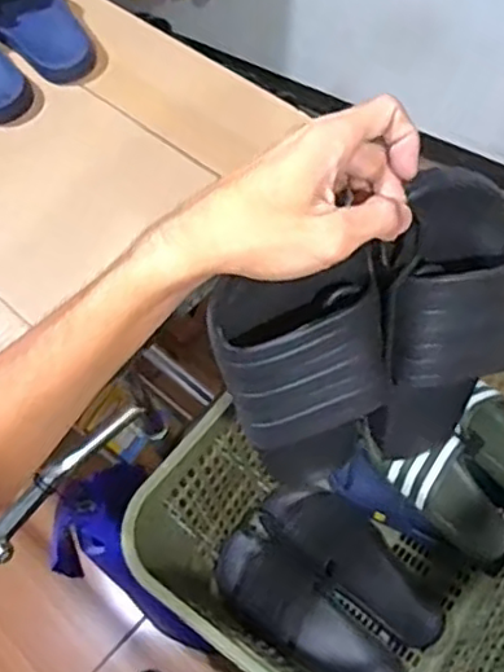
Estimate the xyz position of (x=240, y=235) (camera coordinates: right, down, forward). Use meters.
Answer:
(-0.006, -0.051, 0.379)

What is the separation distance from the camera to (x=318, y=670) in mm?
945

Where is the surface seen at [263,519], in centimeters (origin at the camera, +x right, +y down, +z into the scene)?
(1.7, 26.0, 104.7)

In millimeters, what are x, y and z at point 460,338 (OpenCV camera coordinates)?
(139, 2, 493)

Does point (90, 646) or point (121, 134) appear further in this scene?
point (90, 646)

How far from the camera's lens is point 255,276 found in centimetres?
38.8

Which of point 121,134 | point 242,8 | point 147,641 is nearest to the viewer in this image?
point 121,134

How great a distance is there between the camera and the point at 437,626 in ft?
3.251

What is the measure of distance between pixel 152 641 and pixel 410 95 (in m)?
1.462

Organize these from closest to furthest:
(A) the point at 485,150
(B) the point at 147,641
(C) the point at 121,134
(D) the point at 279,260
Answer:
(D) the point at 279,260 < (C) the point at 121,134 < (B) the point at 147,641 < (A) the point at 485,150

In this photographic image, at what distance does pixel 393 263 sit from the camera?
0.476 metres

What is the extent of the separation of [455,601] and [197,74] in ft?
2.559

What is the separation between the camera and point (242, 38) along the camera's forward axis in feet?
7.120

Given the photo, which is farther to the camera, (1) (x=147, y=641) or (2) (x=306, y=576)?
(1) (x=147, y=641)

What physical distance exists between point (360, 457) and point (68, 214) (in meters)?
0.542

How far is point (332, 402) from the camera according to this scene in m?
0.490

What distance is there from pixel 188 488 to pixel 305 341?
475 millimetres

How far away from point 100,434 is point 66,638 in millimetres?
992

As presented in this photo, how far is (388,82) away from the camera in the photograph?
6.474 feet

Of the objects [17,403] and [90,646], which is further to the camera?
[90,646]

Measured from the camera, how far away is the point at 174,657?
144.4cm

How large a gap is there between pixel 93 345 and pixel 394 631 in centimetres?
76.0

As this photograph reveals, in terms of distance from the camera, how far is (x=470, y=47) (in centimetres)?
181.5
